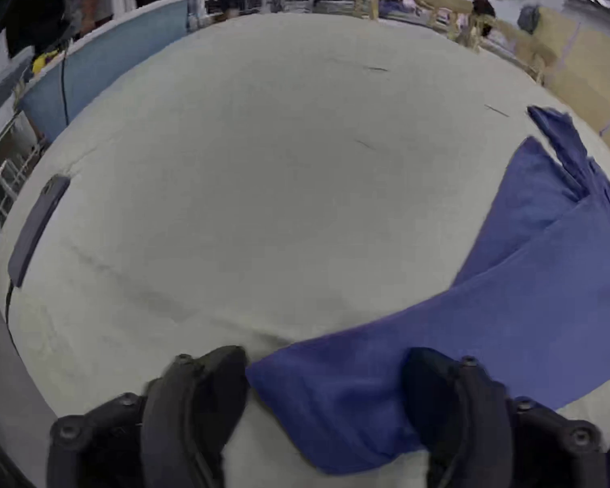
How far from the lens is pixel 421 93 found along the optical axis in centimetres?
20.5

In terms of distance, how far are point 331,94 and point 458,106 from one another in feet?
0.507

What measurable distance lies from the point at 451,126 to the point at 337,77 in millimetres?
137

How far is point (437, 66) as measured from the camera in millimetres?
271

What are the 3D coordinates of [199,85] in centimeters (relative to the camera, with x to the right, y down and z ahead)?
(-13.6, -19.5, 22.5)

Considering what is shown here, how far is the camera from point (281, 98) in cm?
19.4

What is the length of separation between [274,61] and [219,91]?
0.329 ft

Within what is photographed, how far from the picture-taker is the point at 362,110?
0.590 feet

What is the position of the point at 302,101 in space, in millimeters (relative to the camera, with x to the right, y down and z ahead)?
(-5, -133, 190)

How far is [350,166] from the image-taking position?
15.9 cm

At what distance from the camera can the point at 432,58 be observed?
11.61 inches

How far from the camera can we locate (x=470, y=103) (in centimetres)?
20.7

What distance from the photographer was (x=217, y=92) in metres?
0.210

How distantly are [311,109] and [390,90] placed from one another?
10.2cm

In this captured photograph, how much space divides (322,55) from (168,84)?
22.5cm

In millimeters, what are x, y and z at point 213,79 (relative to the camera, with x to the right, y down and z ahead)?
(-120, -206, 230)

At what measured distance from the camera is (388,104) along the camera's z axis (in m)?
0.188
